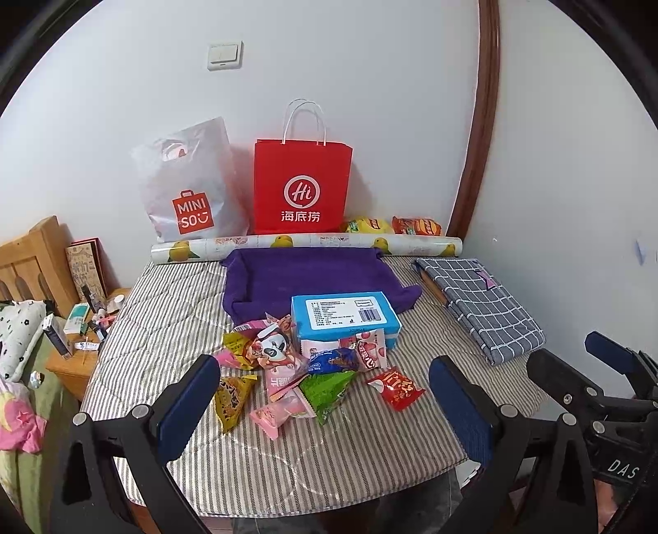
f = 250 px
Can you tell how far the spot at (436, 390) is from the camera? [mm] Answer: 97 millimeters
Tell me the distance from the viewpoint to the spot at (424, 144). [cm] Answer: 65.9 centimeters
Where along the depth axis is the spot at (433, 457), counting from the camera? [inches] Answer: 9.7 inches
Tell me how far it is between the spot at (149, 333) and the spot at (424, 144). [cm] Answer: 86.5 centimeters
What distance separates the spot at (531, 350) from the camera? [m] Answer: 0.390 meters
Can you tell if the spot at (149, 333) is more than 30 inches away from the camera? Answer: no
